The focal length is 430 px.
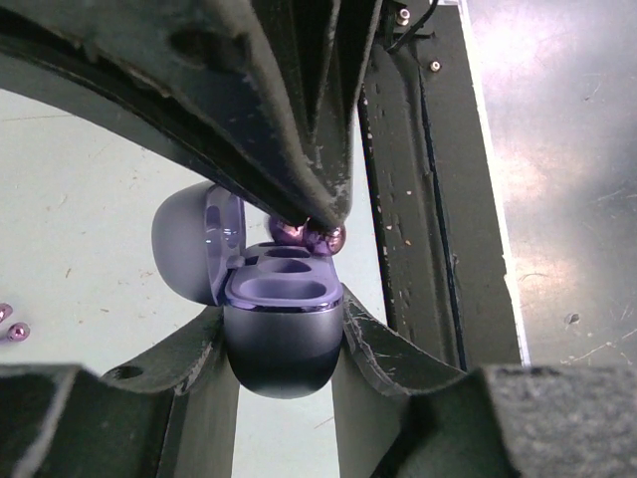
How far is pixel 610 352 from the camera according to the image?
42.4cm

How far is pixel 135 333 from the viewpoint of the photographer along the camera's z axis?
11.92 inches

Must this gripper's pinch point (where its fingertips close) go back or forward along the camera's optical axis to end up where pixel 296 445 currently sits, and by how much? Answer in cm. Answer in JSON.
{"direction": "forward", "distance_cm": 17.6}

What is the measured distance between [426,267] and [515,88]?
21.5 cm

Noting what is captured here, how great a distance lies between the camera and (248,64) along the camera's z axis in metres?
0.05

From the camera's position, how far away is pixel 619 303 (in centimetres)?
43.8

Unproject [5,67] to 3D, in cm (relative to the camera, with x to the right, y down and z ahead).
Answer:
(-4.1, -2.2, 5.3)

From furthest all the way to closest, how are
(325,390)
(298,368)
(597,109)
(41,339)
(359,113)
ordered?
1. (597,109)
2. (359,113)
3. (325,390)
4. (41,339)
5. (298,368)

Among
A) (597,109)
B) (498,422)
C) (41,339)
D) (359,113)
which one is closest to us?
(498,422)

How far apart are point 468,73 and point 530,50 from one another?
89 mm

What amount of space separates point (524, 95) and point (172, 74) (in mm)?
470

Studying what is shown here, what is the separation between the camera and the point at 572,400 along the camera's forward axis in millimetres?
35

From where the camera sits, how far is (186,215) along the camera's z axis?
0.09 m

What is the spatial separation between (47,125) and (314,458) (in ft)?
1.06

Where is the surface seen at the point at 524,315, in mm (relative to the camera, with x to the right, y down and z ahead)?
(187, 70, 401)

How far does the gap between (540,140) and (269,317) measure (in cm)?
43.9

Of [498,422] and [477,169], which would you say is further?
[477,169]

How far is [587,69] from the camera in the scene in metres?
0.48

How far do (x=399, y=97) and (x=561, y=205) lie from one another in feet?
0.64

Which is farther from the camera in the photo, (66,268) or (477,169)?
(477,169)

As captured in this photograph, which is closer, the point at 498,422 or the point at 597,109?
the point at 498,422

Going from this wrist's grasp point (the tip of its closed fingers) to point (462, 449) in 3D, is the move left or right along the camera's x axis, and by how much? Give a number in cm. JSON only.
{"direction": "right", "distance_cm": 2.5}

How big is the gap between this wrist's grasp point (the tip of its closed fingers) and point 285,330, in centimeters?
6.2

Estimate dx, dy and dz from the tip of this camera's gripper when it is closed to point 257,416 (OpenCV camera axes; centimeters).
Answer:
(-3.6, 11.5, 17.0)

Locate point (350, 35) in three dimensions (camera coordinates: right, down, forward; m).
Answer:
(0.007, -0.043, 0.091)

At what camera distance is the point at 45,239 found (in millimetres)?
294

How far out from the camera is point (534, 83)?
45.2cm
